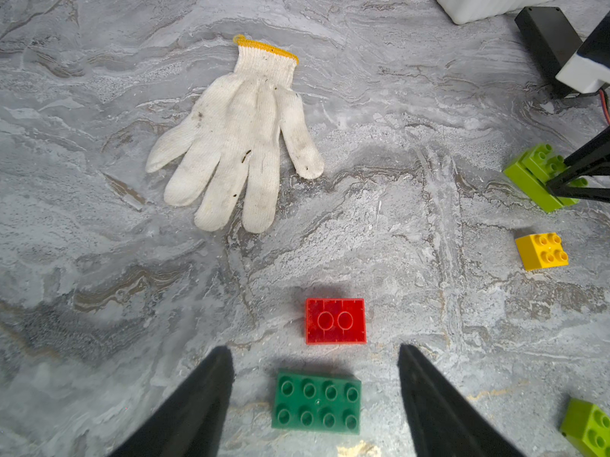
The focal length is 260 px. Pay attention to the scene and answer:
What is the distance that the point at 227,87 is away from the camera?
27.2 centimetres

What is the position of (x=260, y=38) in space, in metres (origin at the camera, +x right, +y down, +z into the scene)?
(-0.054, -0.220, 0.310)

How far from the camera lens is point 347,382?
0.20m

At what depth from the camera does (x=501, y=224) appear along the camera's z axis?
267mm

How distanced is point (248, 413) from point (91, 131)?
280 millimetres

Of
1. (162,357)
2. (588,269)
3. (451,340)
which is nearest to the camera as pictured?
(162,357)

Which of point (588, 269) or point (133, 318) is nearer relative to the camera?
point (133, 318)

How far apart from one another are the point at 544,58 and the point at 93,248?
0.57 meters

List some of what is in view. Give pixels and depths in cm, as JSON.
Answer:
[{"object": "dark green brick", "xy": [316, 402], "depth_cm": 19.2}]

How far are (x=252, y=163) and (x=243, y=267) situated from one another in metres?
0.09

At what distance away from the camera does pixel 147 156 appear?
9.96 inches

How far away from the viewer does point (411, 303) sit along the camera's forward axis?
0.23m

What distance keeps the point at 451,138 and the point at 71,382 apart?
1.350ft

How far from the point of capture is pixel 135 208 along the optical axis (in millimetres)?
238

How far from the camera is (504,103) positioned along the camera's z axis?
319 millimetres

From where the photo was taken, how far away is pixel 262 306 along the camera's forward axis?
0.22 metres

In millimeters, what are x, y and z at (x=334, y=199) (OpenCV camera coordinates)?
(31, -28, 257)

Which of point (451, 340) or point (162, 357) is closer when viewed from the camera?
point (162, 357)
